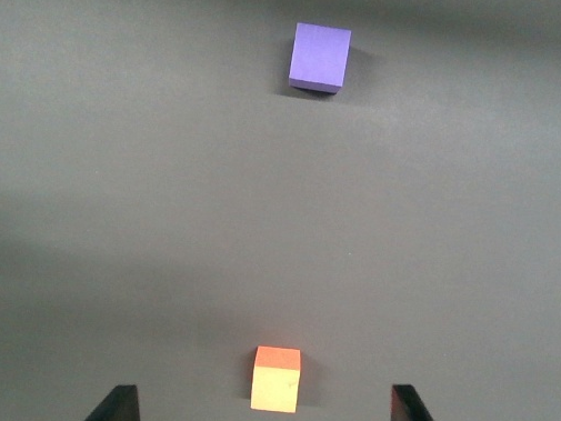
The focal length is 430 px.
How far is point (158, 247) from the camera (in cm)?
58.7
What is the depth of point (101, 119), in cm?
55.4
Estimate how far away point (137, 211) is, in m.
0.577
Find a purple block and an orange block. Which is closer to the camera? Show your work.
Purple block: pixel (320, 57), depth ~ 47.7 cm
Orange block: pixel (277, 380), depth ~ 55.7 cm
Compare the depths: 47.7 < 55.7
Closer: purple block
